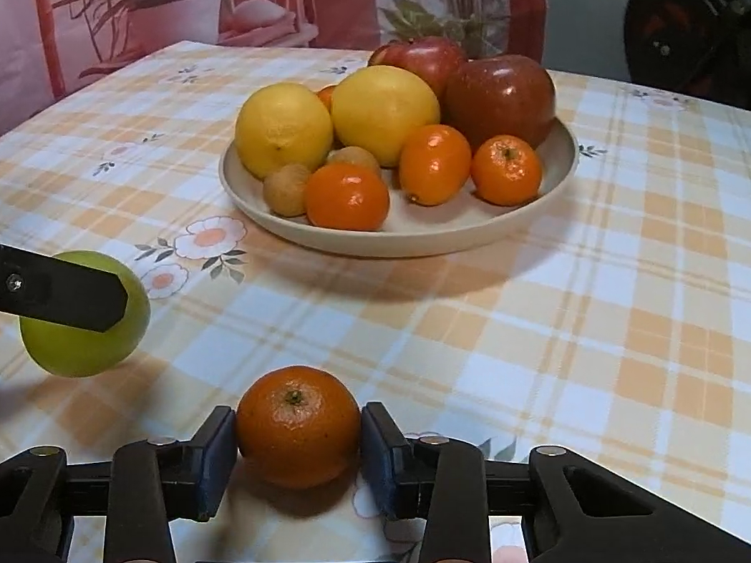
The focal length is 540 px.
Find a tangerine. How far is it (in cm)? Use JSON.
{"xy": [296, 419], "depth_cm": 13.1}
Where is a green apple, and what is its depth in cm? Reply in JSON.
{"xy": [66, 352], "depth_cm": 16.7}
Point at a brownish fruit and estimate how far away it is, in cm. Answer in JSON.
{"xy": [495, 96], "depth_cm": 24.7}
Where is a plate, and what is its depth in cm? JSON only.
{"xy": [396, 239], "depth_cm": 20.9}
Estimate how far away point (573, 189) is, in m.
0.263
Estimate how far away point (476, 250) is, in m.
0.237
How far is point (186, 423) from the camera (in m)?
0.191
